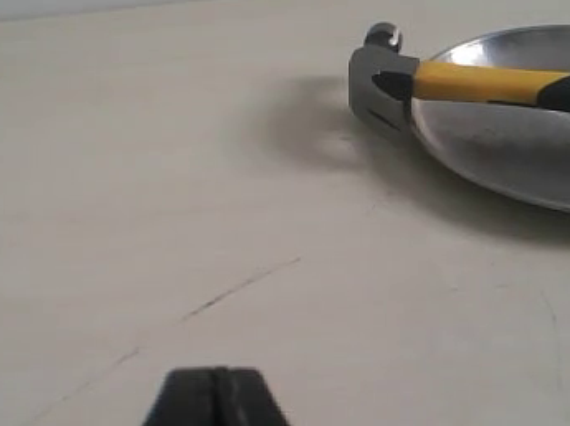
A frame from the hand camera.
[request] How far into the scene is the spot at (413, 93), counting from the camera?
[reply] I'd say 466 millimeters.
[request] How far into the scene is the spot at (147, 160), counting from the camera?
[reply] I'd say 468 millimeters.
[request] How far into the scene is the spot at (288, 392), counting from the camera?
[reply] I'd say 328 millimeters.
